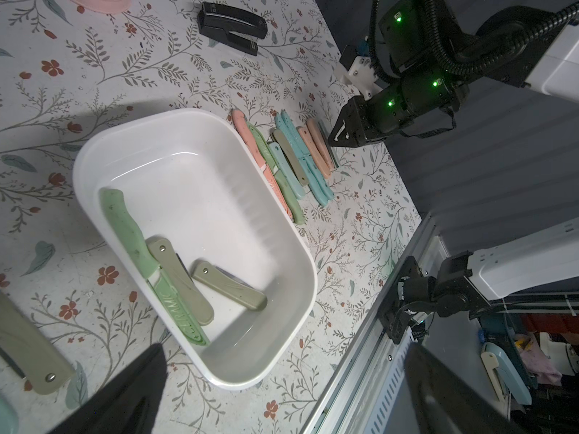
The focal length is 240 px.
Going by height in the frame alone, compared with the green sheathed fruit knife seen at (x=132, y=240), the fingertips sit lower.
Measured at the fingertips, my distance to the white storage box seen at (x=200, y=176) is 26 cm.
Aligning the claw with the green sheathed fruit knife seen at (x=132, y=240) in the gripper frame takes 15 cm left and 4 cm down.
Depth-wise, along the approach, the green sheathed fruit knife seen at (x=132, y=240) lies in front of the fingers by 14 cm.
